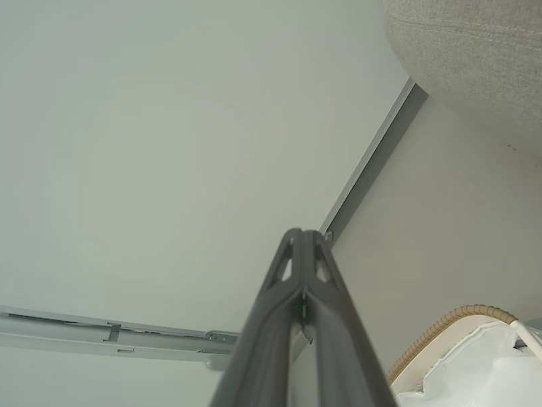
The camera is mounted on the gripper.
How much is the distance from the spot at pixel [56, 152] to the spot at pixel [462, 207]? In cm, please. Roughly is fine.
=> That's roughly 71 cm.
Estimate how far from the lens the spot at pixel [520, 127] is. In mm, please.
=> I'd estimate 238 mm.
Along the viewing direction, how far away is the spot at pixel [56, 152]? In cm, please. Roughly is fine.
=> It's about 61 cm away.
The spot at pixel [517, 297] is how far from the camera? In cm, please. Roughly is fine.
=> I'd estimate 42 cm.
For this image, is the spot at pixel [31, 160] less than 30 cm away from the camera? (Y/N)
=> N
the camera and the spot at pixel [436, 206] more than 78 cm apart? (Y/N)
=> N
